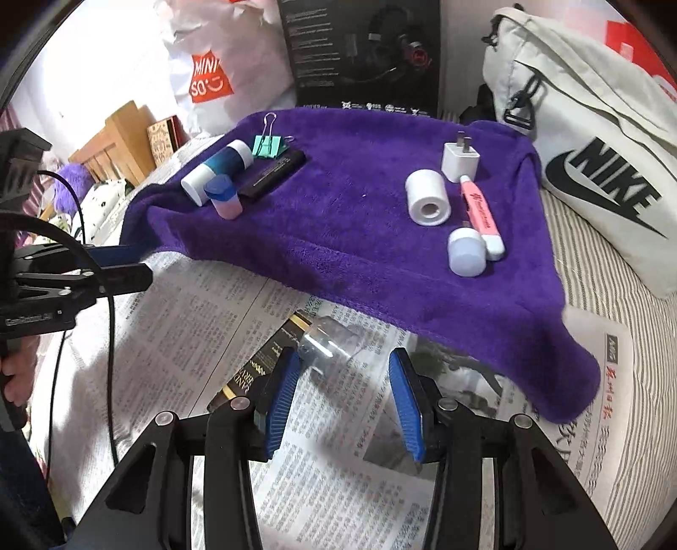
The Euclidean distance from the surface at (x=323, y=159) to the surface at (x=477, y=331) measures two hundred thirteen millimetres.
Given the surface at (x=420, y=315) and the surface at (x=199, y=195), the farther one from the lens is the surface at (x=199, y=195).
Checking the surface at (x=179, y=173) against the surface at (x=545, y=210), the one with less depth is the surface at (x=545, y=210).
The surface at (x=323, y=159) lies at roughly two hundred thirty-eight millimetres from the camera.
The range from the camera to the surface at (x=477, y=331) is one hundred nine millimetres.
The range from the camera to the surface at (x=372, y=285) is one hundred twenty-three millimetres.
